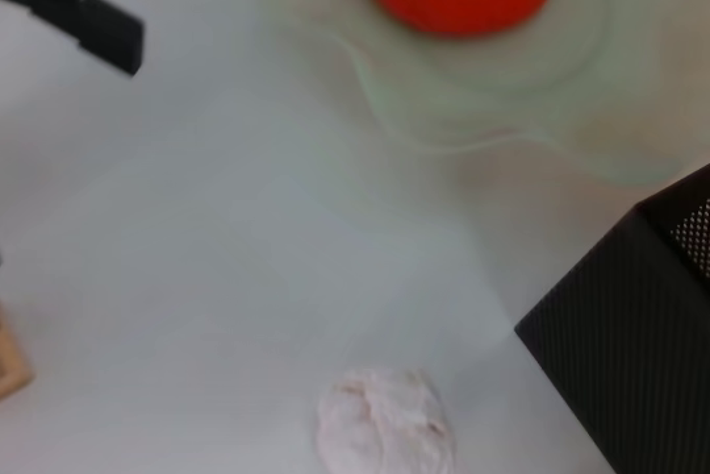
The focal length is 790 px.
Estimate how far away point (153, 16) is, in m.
0.349
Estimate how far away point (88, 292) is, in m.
0.293
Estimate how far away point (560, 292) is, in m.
0.243
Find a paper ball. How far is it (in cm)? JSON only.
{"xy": [384, 433], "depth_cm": 27.3}
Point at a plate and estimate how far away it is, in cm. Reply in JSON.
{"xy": [552, 127], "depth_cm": 32.4}
